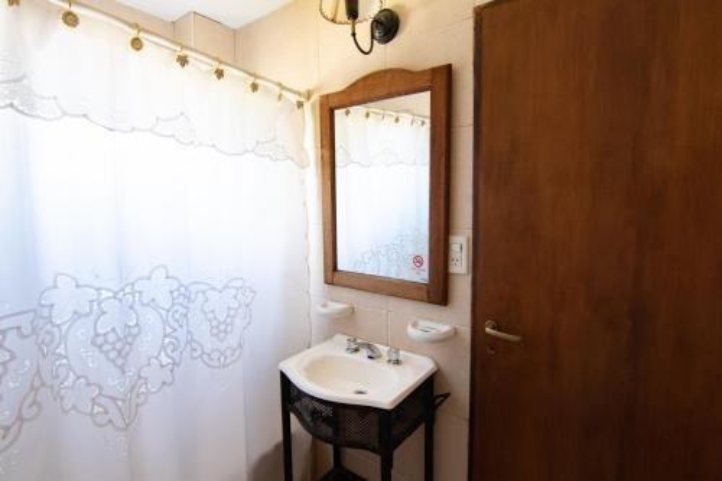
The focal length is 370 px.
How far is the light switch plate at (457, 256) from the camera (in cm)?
132.0
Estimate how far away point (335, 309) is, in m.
1.632
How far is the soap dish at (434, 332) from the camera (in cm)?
134.5
